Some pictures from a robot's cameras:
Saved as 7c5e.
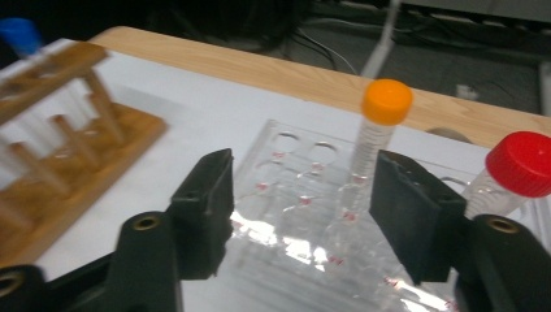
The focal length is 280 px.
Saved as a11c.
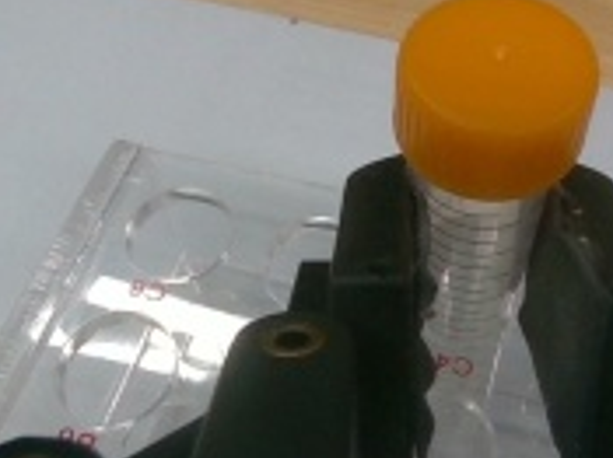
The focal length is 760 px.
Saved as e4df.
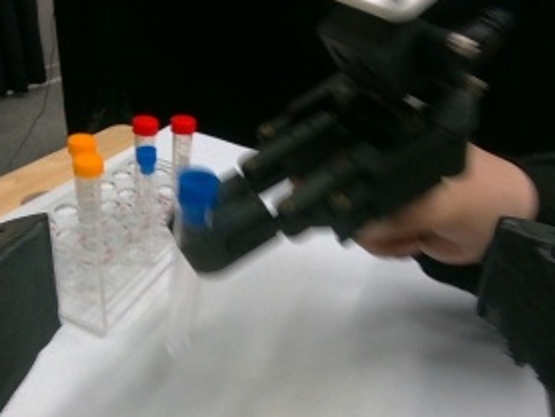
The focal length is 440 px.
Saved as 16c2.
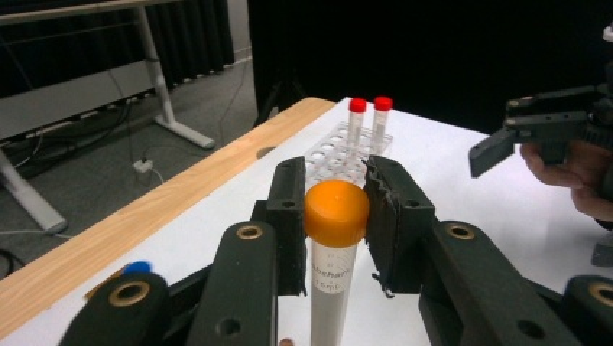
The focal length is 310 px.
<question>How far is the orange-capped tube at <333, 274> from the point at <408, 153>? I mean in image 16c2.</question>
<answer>The distance of the orange-capped tube at <333, 274> from the point at <408, 153> is about 0.449m.</answer>
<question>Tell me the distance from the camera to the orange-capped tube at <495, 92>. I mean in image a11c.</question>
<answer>Looking through the camera, the orange-capped tube at <495, 92> is about 0.061m away.</answer>
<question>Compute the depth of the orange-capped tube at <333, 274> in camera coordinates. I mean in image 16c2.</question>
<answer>The depth at the orange-capped tube at <333, 274> is 0.105m.</answer>
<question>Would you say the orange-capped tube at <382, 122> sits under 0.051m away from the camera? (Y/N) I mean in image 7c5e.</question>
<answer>N.</answer>
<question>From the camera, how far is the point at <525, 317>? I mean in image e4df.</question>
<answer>The point at <525, 317> appears at a camera distance of 0.081m.</answer>
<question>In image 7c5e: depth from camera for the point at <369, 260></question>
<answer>From where the picture was taken, the point at <369, 260> is about 0.130m away.</answer>
